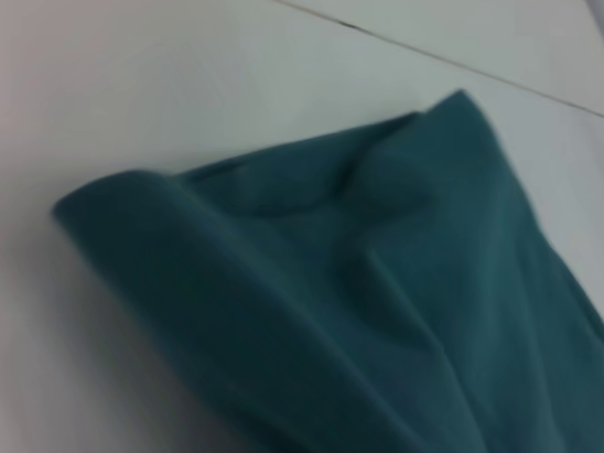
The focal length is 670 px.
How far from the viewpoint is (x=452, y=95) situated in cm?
41.6

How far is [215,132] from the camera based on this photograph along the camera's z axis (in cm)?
28.1

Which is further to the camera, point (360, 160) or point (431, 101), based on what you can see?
point (431, 101)

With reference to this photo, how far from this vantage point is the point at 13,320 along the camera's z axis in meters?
0.193

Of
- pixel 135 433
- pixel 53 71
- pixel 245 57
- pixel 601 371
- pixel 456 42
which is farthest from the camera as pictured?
pixel 456 42

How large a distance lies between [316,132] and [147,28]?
3.63 inches

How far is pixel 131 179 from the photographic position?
217 mm

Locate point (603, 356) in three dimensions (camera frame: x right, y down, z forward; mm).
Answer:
(177, 77, 399)

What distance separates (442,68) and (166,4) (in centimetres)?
21.4

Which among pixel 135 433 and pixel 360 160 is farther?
pixel 360 160

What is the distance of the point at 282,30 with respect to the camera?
0.346m

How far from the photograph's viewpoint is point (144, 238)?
21.4 centimetres

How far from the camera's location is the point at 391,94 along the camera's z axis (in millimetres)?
390

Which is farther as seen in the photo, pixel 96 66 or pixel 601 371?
pixel 601 371

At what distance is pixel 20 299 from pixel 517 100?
409 millimetres

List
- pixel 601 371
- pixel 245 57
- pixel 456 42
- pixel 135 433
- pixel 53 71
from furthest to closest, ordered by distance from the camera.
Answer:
pixel 456 42 → pixel 601 371 → pixel 245 57 → pixel 53 71 → pixel 135 433

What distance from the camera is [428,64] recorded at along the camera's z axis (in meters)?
0.436

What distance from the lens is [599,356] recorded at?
396 millimetres

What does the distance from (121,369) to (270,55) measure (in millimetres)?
182

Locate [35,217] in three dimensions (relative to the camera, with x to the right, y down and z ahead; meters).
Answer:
(-0.083, -0.003, 0.211)

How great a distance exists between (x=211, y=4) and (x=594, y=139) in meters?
0.392

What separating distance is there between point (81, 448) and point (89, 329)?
0.116ft

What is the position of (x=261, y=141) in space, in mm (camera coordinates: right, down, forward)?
(-18, -38, 298)
